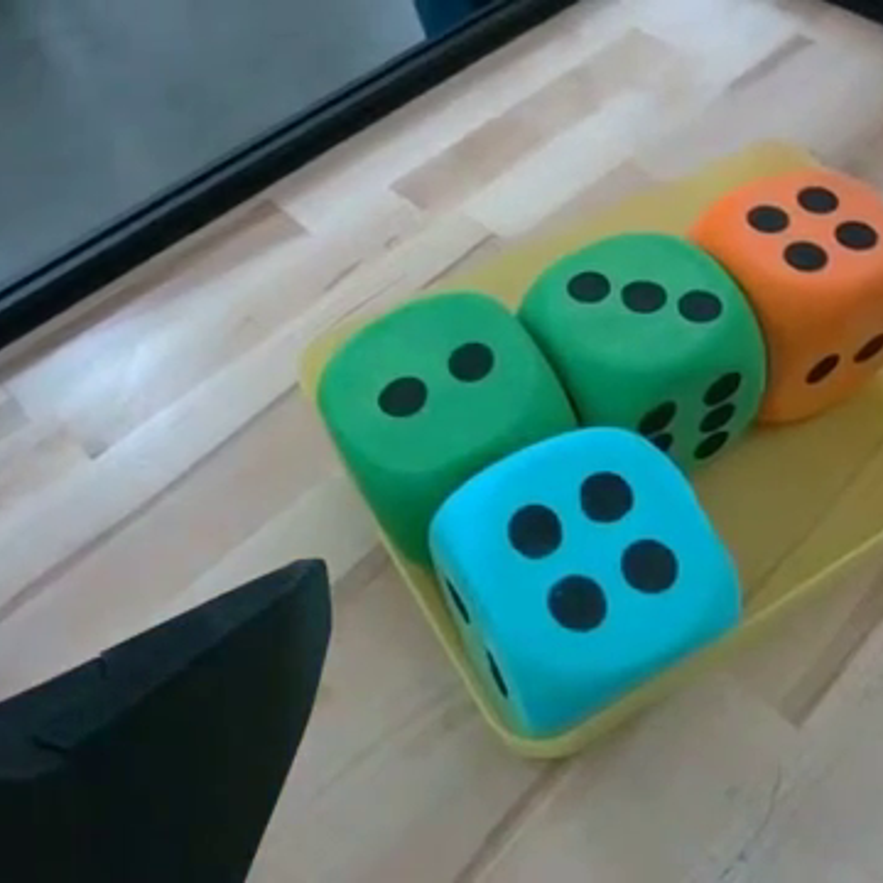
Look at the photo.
Input: Which way would a fan aimed from the green die at (440, 393) at the orange-red die at (800, 231) push the air, left or right as seen by the camera?
Output: right
Input: Treated as a south-up map, would the orange-red die at (800, 231) lie to the north of the green die at (440, 393)?
Output: no
Input: Which side of the green die at (440, 393), left or right, should a spoon go if it must sit between the green die at (440, 393) and the orange-red die at (800, 231) in the picture?
Output: right
Input: Measuring x from the photo's centre, increasing to the left, is the yellow tray at (827, 486)'s horizontal error positive or negative?
Output: negative
